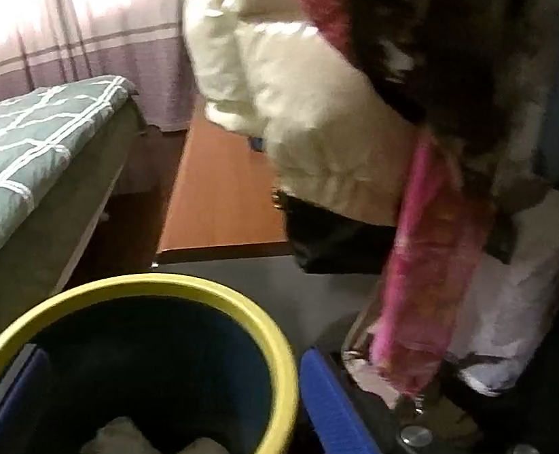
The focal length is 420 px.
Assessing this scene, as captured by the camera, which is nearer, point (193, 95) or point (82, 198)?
point (82, 198)

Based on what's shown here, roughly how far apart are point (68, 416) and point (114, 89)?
179.9 cm

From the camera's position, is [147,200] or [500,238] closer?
[500,238]

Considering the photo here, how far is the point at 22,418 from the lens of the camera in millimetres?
75

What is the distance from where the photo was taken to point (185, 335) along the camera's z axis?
0.345 m

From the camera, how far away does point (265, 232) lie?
0.638 metres

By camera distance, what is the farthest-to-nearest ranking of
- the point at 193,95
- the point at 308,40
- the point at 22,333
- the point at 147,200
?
the point at 193,95, the point at 147,200, the point at 22,333, the point at 308,40

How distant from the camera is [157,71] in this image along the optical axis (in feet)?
8.672

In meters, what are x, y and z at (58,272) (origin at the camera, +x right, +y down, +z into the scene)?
(-0.625, 0.130, 1.063)

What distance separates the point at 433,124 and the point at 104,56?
293.0 cm

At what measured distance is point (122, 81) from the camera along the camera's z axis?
193.5 centimetres

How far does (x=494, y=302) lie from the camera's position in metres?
0.185

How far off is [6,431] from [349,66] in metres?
0.210

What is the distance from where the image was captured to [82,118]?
1364 mm

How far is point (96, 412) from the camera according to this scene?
0.349 metres

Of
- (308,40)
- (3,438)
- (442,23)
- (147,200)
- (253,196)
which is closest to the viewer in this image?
(3,438)

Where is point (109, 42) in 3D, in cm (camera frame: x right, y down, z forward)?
(-110.9, -130.9, 252.9)

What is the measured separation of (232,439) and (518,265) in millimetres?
333

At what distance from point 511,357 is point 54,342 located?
1.093ft

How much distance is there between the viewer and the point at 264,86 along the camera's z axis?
9.59 inches

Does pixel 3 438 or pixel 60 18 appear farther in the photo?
pixel 60 18

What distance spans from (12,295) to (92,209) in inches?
22.82

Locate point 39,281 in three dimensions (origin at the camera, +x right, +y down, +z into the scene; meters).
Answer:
(-0.623, 0.143, 0.955)
